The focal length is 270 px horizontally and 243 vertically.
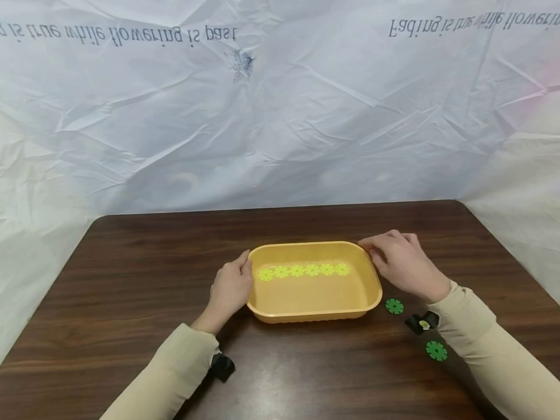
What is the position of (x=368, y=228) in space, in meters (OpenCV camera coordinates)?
(0.223, 0.051, 0.677)

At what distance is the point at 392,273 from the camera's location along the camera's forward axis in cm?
42.3

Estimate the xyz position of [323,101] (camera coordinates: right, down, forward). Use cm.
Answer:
(7.9, -22.0, 48.7)

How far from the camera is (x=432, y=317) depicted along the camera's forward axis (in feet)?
1.271

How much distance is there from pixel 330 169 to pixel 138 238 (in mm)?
494

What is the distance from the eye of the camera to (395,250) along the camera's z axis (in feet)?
1.392

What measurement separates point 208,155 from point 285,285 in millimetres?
340

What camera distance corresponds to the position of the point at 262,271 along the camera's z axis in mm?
571

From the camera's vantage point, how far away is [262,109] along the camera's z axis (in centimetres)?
51.0

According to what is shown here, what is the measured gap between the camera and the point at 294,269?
22.84 inches

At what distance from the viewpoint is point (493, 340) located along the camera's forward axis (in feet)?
1.158

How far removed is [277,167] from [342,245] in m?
0.237

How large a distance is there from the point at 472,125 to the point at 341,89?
305 millimetres

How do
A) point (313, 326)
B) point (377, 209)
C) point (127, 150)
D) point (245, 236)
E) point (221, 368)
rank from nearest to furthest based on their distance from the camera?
point (221, 368) → point (313, 326) → point (127, 150) → point (245, 236) → point (377, 209)

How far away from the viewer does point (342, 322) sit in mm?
492

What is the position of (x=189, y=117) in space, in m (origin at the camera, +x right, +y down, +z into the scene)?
(-0.164, -0.186, 0.489)

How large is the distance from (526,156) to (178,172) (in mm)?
749

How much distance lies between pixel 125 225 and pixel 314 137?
1.737ft

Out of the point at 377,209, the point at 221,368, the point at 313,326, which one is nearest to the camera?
the point at 221,368

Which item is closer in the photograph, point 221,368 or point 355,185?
point 221,368

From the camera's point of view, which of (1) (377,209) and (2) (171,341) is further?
(1) (377,209)

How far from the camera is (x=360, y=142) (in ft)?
1.857

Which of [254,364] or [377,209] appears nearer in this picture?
[254,364]
